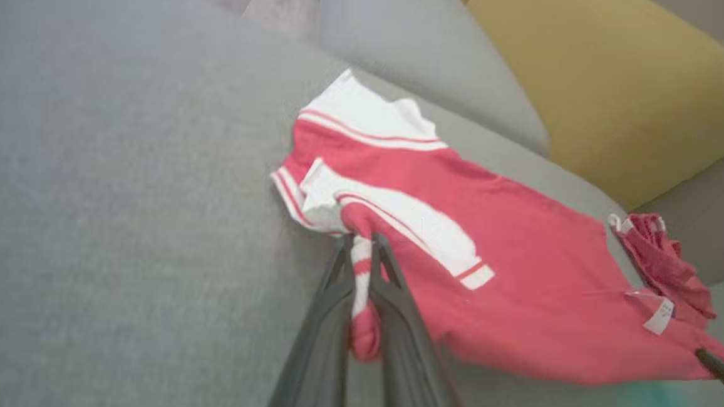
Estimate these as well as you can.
<question>How far away from the viewer does the spot at (618, 246) sit?</question>
<answer>The depth is 16.9 in.</answer>
<question>Is the spot at (61, 78) nearer to the point the photo was taken from than the yellow cushion located at (611, 74)?</question>
<answer>yes</answer>
<question>Is the spot at (678, 104) more than 40 in from where the picture was taken?</question>
<answer>no</answer>
<question>What distance separates the spot at (450, 220) from the camera?</question>
<answer>10.5 in from the camera.</answer>
